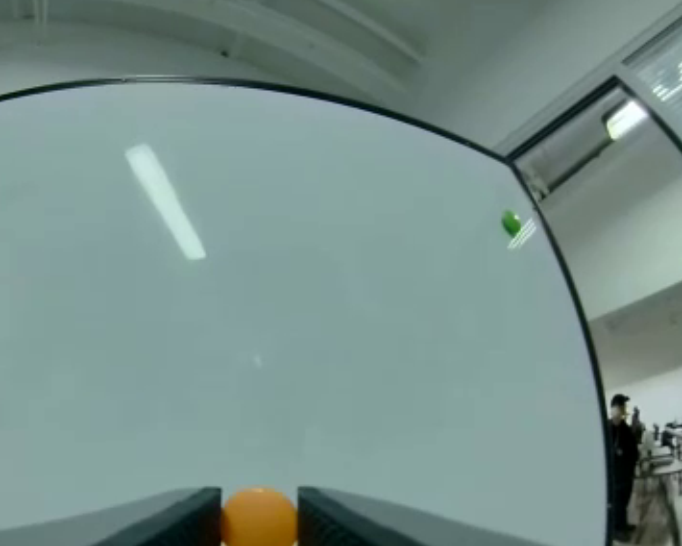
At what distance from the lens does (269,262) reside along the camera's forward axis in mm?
194

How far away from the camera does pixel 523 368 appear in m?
0.239

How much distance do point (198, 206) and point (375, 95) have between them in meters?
2.016

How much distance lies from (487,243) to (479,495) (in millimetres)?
233

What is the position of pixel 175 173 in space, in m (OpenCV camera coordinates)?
(-0.127, -0.086, 0.209)

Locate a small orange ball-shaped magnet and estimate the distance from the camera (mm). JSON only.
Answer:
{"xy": [260, 527], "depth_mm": 73}

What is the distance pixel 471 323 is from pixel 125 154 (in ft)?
1.056

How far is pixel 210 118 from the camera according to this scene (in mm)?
264

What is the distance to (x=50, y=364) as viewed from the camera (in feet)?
0.342

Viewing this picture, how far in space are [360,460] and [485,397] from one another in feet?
0.377

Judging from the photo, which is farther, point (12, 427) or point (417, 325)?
point (417, 325)

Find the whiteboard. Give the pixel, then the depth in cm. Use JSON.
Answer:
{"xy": [219, 325], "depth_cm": 15.7}

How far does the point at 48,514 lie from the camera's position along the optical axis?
0.064m

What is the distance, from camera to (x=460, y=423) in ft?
0.609

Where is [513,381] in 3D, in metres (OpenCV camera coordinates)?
(0.148, 0.082, 0.226)

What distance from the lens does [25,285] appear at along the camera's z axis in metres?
0.119

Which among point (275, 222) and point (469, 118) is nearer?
point (275, 222)

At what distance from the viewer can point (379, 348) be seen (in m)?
0.191
